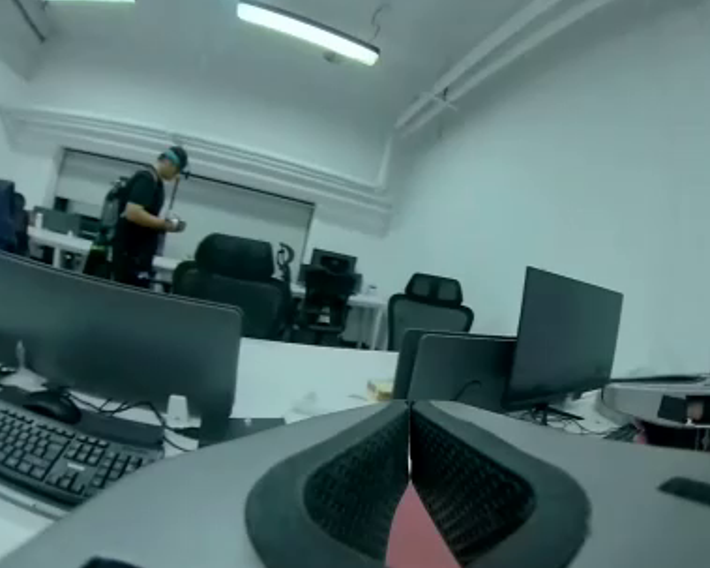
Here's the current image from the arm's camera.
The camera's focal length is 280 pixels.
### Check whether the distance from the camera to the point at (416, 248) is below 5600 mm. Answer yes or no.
Yes

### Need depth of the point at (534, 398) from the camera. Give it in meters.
0.648 m

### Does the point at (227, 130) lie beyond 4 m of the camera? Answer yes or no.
No

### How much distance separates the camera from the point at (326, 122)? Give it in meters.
3.226 m

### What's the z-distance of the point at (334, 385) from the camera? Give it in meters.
0.888 m

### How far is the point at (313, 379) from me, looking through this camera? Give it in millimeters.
907 mm

